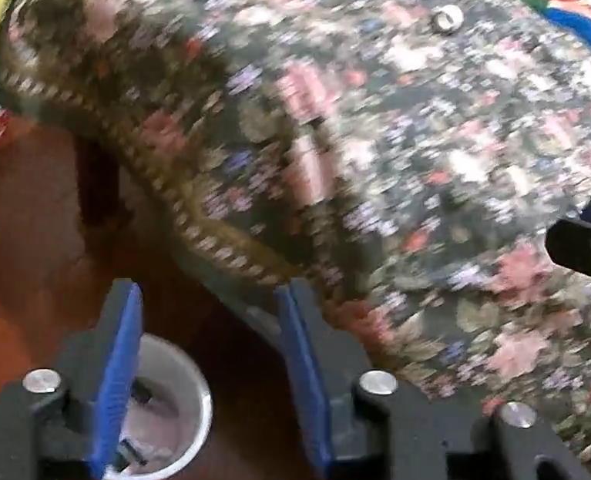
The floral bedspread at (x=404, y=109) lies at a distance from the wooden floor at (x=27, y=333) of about 63.3 cm.
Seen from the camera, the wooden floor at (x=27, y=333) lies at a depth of 65.4 cm.
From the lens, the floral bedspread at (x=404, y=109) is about 45.3 cm away.
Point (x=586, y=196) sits 47.9 cm from the camera.
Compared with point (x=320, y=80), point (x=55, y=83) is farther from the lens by 6.8 cm.
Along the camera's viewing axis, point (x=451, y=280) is 41.0 cm out.
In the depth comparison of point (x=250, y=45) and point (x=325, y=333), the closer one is point (x=325, y=333).
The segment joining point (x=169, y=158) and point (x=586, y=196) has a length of 46.9 cm.
